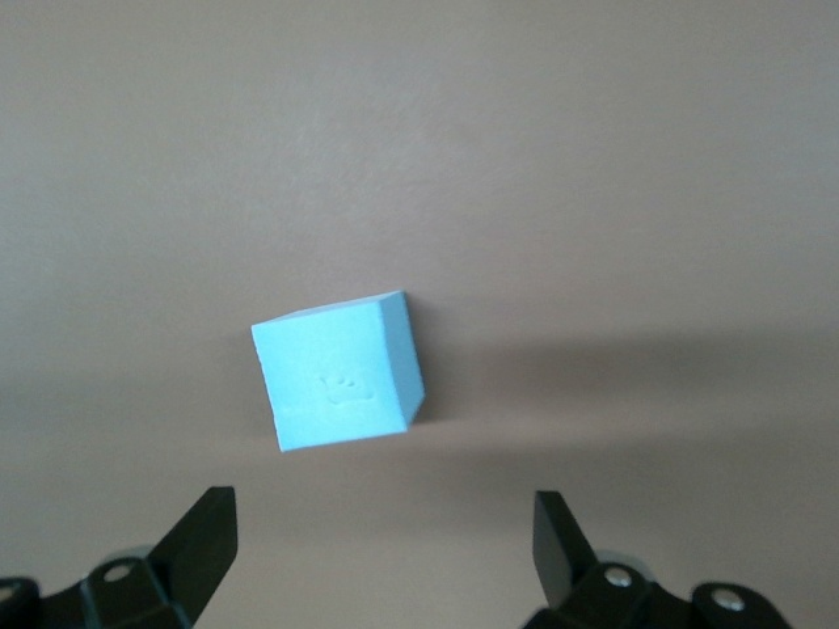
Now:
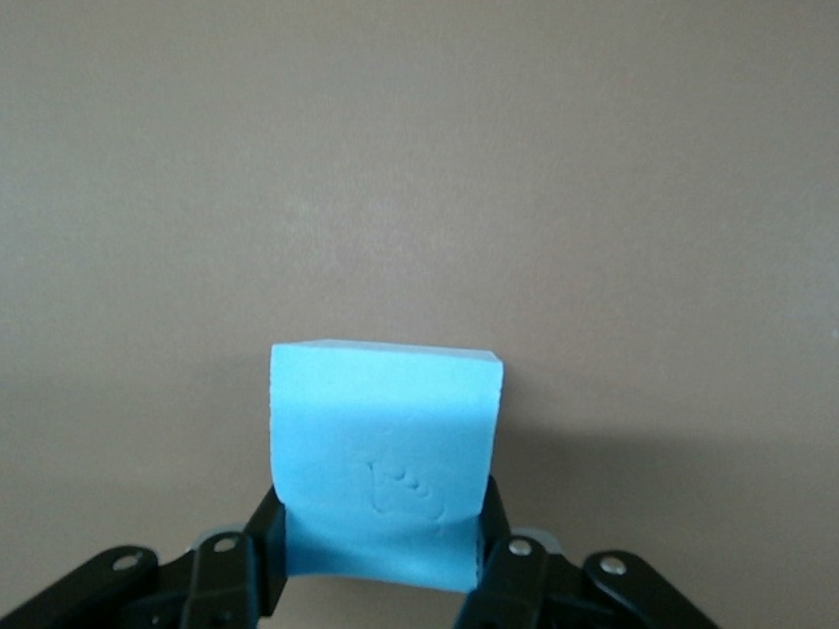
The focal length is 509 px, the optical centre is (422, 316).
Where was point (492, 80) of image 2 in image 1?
[364, 91]
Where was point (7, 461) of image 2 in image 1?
[110, 411]
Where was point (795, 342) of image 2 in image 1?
[605, 243]
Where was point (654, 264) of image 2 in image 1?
[499, 205]
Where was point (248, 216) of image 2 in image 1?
[219, 224]
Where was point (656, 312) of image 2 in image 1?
[505, 239]
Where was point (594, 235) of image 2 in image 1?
[454, 192]
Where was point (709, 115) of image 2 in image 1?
[524, 87]
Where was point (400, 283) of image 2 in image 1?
[329, 251]
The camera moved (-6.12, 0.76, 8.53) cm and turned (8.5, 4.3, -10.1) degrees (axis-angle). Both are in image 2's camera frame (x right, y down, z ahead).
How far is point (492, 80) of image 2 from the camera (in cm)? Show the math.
Same point in image 1: (364, 91)
Lens distortion: small
Without the rotation = (364, 91) rotated by (-8.5, -4.3, 10.1) degrees = (361, 165)
Parallax in x = 361 - 492 = -131 px
Pixels from centre = 361 - 422 = -61 px
Depth = (focal length × move right - pixels from centre × move ahead) / parallax = (509 × (-6.12) - (-61) × 8.53) / (-131) = (-3115.08 - (-520.33)) / (-131) = -2594.75 / (-131) = 19.8 cm
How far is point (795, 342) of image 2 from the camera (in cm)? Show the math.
Same point in image 1: (605, 243)
Lens distortion: small
Without the rotation = (605, 243) rotated by (-8.5, -4.3, 10.1) degrees = (565, 348)
Parallax in x = 565 - 795 = -230 px
Pixels from centre = 565 - 422 = 143 px
Depth = (focal length × move right - pixels from centre × move ahead) / parallax = (509 × (-6.12) - 143 × 8.53) / (-230) = (-3115.08 - 1219.79) / (-230) = -4334.87 / (-230) = 18.8 cm
